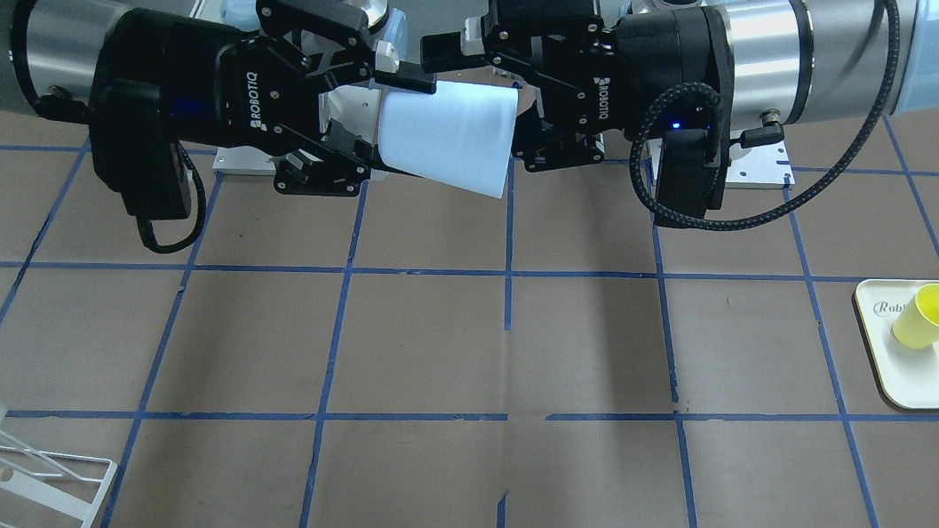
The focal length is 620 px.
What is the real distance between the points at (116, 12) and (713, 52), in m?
0.346
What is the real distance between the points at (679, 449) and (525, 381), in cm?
23.2
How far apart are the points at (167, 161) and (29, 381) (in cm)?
73.4
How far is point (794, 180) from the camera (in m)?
1.092
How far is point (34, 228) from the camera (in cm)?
96.9
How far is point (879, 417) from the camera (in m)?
0.874
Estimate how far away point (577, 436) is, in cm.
83.9
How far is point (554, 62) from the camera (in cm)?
36.8
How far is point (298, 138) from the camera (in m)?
0.410
